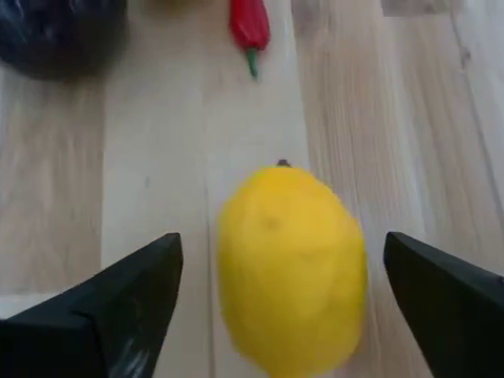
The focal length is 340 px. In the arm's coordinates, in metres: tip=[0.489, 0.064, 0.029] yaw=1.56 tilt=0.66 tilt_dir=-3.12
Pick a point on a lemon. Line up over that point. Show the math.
Lemon: at (291, 267)
Spot straight below the gripper: (286, 248)
Gap right in the picture ≈ 0.000 m
Gap up in the picture ≈ -0.007 m
Picture right, in the arm's axes = (cos(yaw), sin(yaw)) = (cos(1.56), sin(1.56)) = (0.011, 1.000)
Picture up, in the arm's axes = (-sin(yaw), cos(yaw)) = (-1.000, 0.011)
Move = gap right × picture right + gap up × picture up = 0.000 × (0.011, 1.000) + (-0.007) × (-1.000, 0.011) = (0.007, 0.000) m
Target = tip + move = (0.489, 0.064) + (0.007, 0.000) = (0.496, 0.064) m
Length of the move = √(0.007² + 0.000²) = 0.007 m
Lined up to begin with (within 0.02 m)? 0.007 < 0.02, so yes
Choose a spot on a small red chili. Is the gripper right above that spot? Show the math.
Small red chili: at (250, 24)
Spot straight below the gripper: (286, 248)
Gap right in the picture ≈ -0.013 m
Gap up in the picture ≈ 0.100 m
Picture right, in the arm's axes = (cos(yaw), sin(yaw)) = (cos(1.56), sin(1.56)) = (0.011, 1.000)
Picture up, in the arm's axes = (-sin(yaw), cos(yaw)) = (-1.000, 0.011)
Move = gap right × picture right + gap up × picture up = -0.013 × (0.011, 1.000) + 0.100 × (-1.000, 0.011) = (-0.100, -0.012) m
Target = tip + move = (0.489, 0.064) + (-0.100, -0.012) = (0.389, 0.052) m
Length of the move = √((-0.100)² + (-0.012)²) = 0.101 m
Lined up (within 0.02 m)? 0.101 ≥ 0.02, so no
